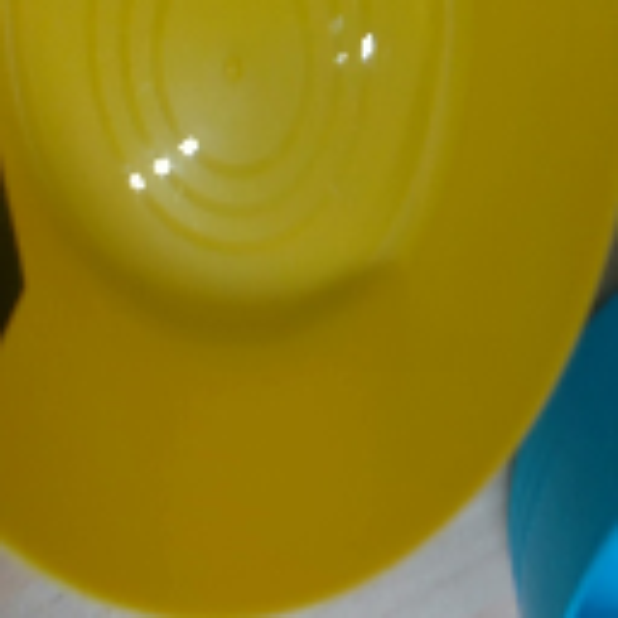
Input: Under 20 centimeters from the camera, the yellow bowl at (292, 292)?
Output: yes
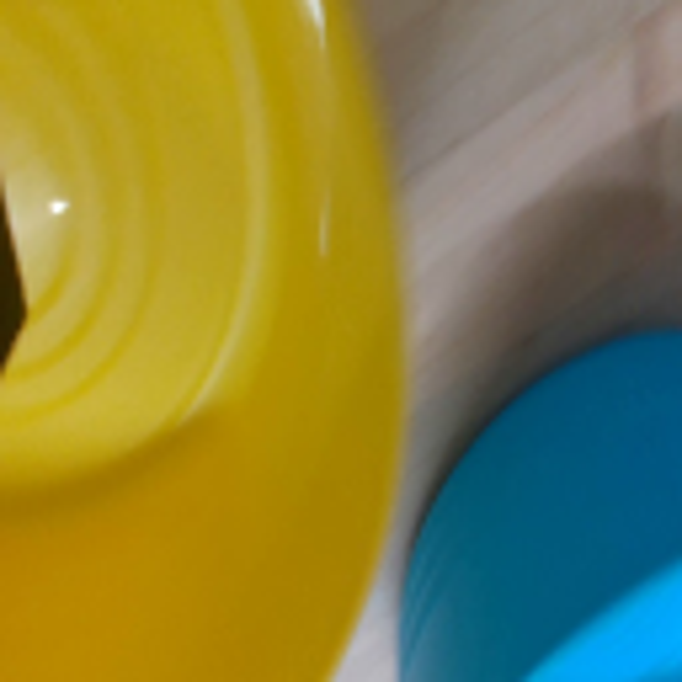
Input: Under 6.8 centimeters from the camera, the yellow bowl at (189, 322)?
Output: no
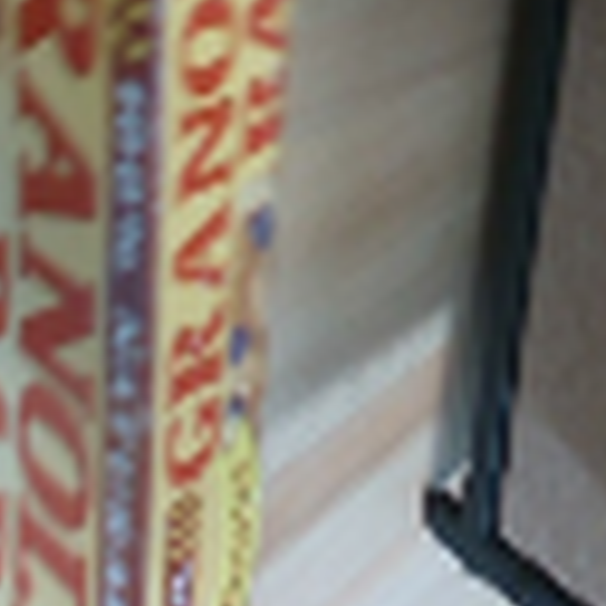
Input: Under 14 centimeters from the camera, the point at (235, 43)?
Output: no
